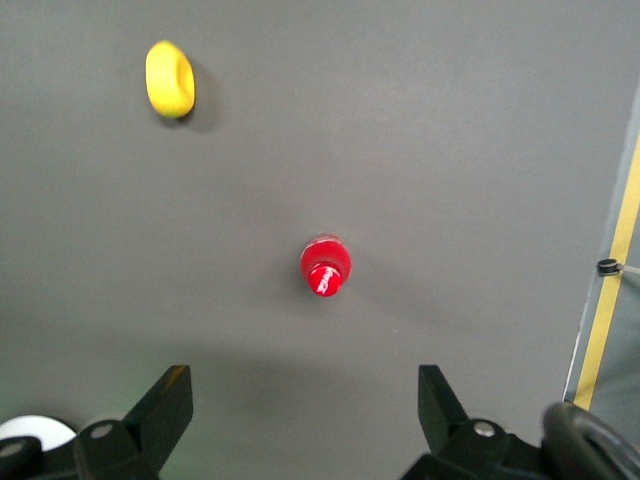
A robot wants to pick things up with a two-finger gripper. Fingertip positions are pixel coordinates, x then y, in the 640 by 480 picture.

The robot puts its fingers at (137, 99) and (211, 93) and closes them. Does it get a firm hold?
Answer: Yes

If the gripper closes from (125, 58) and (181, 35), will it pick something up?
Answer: No

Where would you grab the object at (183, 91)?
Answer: [[136, 91], [208, 73]]

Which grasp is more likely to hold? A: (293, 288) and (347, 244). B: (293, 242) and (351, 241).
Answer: A

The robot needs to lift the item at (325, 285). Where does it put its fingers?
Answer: [[295, 267], [352, 263]]

